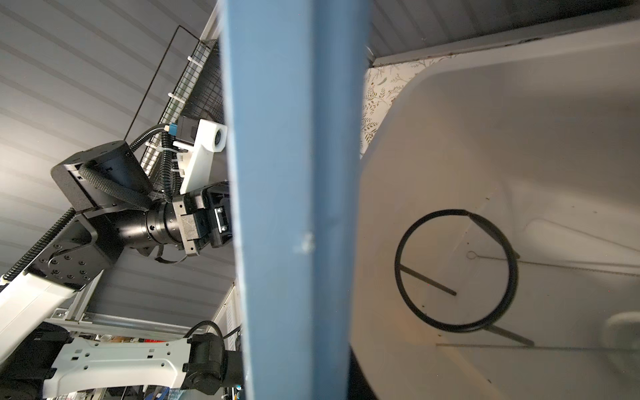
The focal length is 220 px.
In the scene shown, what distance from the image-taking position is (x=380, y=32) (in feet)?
1.82

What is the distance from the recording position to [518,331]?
212 mm

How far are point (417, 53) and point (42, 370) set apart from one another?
859 millimetres

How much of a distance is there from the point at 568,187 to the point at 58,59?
2.694ft

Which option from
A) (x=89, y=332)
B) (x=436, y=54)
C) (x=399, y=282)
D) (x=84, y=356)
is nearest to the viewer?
(x=399, y=282)

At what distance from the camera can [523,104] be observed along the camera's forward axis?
162mm

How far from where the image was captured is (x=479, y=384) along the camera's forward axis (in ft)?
0.72

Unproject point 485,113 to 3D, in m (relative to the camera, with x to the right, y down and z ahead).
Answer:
(0.152, -0.065, 0.192)

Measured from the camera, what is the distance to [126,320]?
0.69 meters

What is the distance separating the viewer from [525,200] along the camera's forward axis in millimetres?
245

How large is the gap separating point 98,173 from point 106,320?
2.228ft

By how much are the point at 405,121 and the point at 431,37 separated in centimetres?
39.5

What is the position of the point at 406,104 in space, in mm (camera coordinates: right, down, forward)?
(91, -78, 208)

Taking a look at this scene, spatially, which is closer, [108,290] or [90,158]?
[90,158]

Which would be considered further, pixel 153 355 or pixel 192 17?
pixel 192 17

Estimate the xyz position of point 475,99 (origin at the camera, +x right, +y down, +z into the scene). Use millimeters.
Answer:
(139, -74, 186)

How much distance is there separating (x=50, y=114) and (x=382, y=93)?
0.72m

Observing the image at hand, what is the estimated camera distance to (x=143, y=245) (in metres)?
0.28

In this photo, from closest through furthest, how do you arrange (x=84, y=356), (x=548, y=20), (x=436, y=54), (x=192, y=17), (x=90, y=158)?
(x=90, y=158), (x=548, y=20), (x=84, y=356), (x=436, y=54), (x=192, y=17)

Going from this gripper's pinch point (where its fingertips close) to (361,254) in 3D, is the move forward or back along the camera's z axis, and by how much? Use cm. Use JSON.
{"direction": "forward", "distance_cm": 14.1}

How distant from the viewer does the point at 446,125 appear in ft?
0.73

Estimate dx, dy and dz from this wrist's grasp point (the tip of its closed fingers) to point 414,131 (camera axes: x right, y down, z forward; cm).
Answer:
(10.5, -10.8, 12.4)

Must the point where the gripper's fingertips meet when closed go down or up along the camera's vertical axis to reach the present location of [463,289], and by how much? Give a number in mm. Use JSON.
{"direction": "down", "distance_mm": 53}

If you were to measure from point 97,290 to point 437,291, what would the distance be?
0.85m

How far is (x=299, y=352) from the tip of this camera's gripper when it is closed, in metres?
0.05

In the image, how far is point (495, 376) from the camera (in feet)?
0.70

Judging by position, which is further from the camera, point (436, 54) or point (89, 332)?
point (89, 332)
